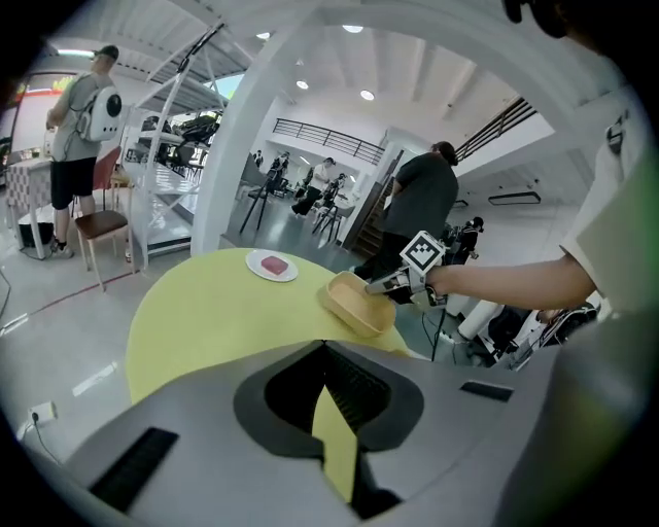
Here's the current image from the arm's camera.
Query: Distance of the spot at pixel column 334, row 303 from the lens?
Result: About 36 cm from the camera.
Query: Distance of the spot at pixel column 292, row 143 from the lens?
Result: About 552 cm from the camera.
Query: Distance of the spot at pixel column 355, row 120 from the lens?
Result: About 473 cm from the camera.
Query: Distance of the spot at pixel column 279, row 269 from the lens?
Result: About 42 cm from the camera.
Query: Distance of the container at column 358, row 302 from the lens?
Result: About 41 cm from the camera.
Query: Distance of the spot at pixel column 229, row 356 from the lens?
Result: About 18 cm from the camera.
